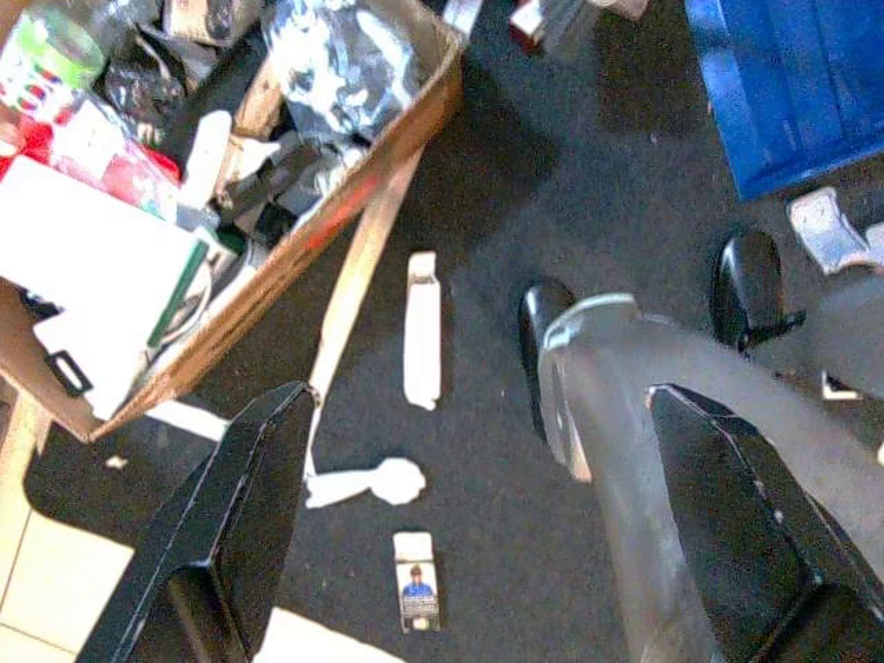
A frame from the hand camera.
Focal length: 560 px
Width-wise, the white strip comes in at 4.3 centimetres.
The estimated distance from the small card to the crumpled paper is 16.0 centimetres.
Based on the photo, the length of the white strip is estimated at 17.5 centimetres.
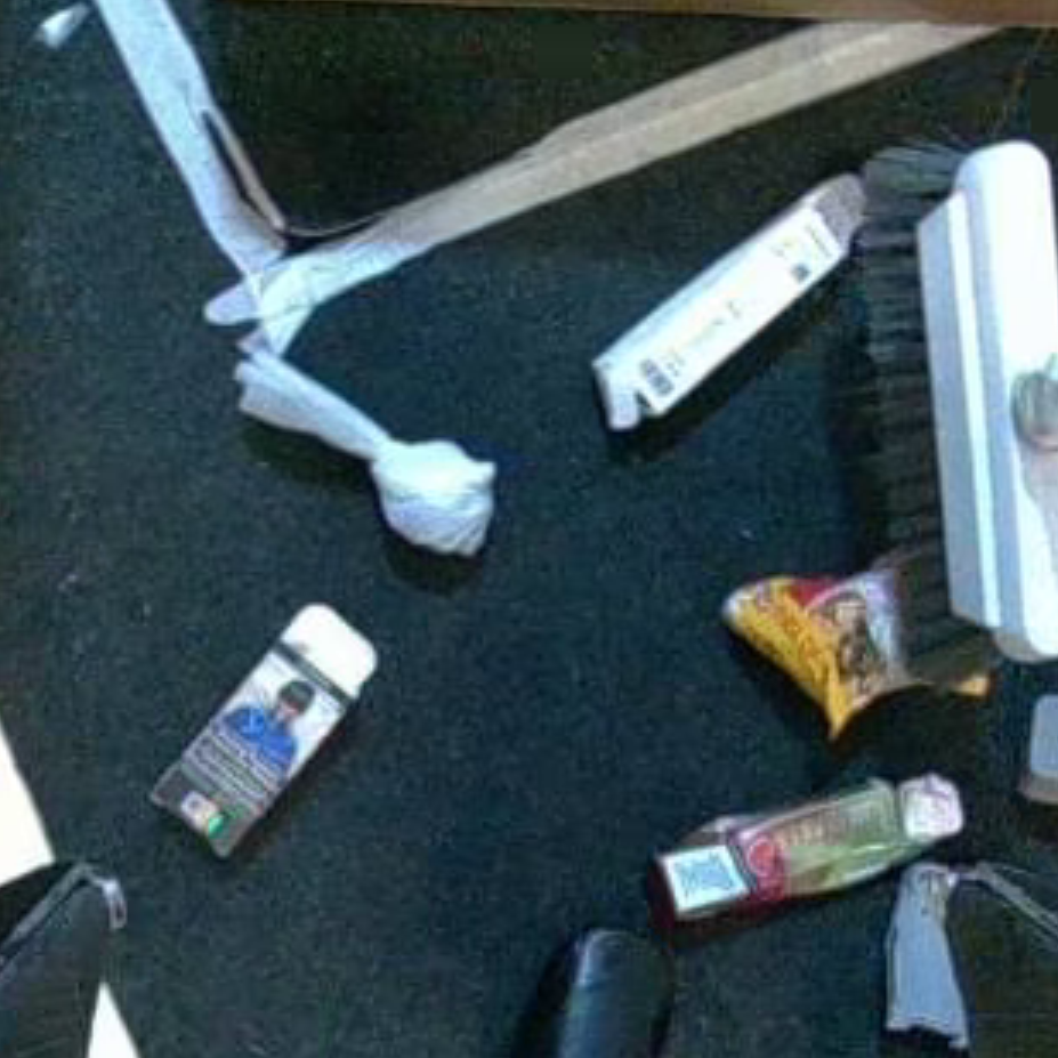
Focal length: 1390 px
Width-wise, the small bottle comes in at 4.9 centimetres.
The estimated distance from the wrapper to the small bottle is 26.9 centimetres.
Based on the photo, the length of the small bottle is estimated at 12.5 centimetres.
